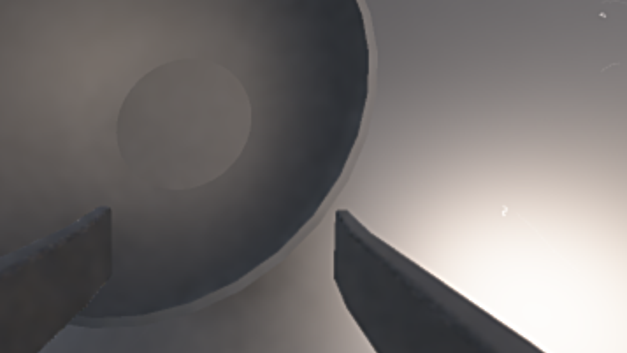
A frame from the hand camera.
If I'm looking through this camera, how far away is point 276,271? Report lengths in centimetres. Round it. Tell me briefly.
Point 276,271 lies at roughly 20 cm from the camera.
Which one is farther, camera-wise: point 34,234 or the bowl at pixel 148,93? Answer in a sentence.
Given point 34,234 and the bowl at pixel 148,93, the farther one from the lens is the bowl at pixel 148,93.
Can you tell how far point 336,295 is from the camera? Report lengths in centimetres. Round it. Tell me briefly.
Point 336,295 has a depth from the camera of 20 cm.
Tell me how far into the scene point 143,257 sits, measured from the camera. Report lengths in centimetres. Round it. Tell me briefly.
The distance from the camera to point 143,257 is 18 cm.
